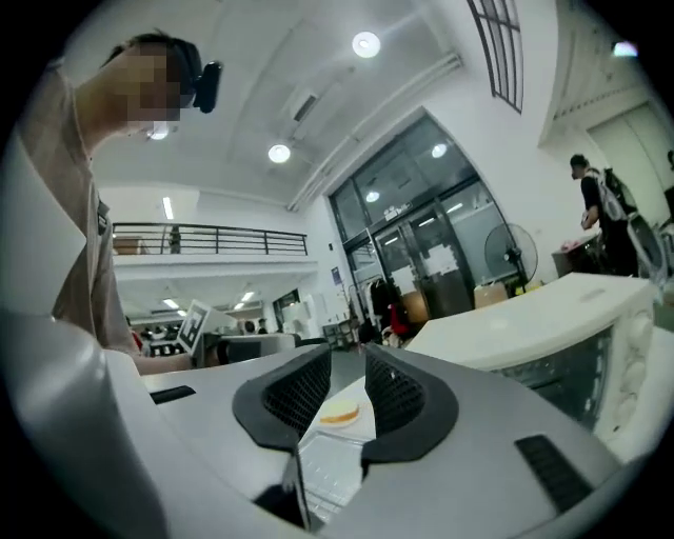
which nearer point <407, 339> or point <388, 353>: Point <388, 353>
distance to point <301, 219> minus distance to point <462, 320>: 4.60 m
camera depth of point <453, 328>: 0.28 m
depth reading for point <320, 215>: 4.30 m
